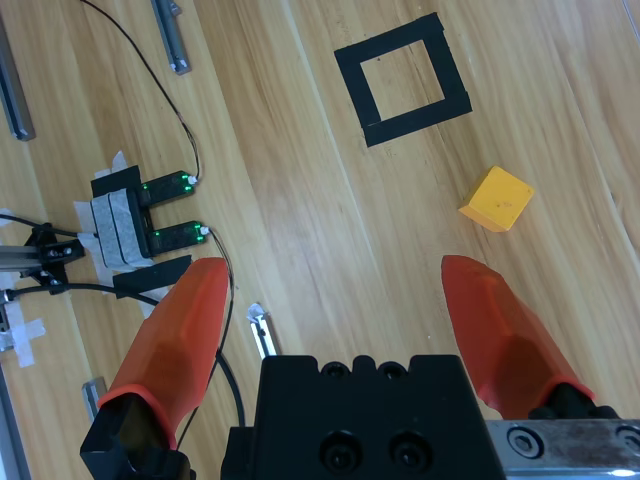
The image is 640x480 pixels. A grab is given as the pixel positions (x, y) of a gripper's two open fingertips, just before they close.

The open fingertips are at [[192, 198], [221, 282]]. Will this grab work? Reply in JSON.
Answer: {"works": false, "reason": "off_balance"}

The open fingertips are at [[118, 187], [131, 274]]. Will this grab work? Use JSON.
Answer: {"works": true}

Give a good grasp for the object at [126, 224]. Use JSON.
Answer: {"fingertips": [[141, 179], [163, 264]]}

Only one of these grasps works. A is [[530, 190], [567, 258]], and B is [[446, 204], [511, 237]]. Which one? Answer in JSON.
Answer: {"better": "B", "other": "finger_hits_object"}

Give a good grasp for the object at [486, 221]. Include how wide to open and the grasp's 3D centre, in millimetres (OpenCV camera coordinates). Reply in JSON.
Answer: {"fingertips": [[460, 183], [520, 221]], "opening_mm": 62, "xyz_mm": [152, -41, 349]}

